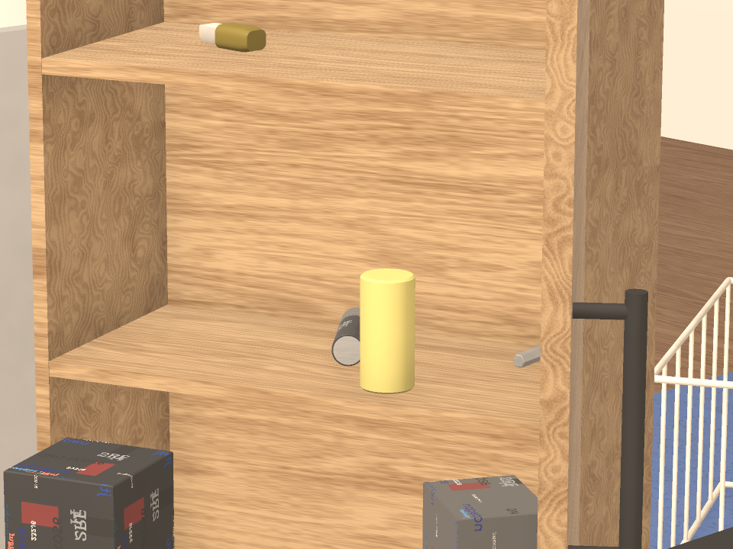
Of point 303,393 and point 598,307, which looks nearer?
point 598,307

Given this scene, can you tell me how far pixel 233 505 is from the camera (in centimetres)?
204.9

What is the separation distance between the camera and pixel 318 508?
6.635 ft

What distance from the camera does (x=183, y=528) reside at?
2070 mm

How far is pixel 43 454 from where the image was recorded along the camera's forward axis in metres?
1.680

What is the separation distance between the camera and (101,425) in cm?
196.5

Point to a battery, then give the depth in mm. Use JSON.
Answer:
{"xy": [348, 338], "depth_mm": 1877}

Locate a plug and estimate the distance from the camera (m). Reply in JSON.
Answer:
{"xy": [234, 36], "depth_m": 1.867}

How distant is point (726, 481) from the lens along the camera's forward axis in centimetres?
230.7

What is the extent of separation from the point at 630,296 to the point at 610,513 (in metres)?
0.472

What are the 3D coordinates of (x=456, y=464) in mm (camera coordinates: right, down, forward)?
(60, 127, 1971)

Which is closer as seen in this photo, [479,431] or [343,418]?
[479,431]

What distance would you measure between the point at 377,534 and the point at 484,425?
0.257m

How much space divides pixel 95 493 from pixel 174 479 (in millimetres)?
436

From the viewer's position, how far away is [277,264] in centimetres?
199.4

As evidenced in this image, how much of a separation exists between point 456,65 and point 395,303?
0.501 feet

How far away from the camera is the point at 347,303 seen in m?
1.979

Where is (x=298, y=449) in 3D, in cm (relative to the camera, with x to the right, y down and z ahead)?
(-4.7, 11.9, 201.9)

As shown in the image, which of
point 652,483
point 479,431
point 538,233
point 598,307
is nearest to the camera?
point 598,307
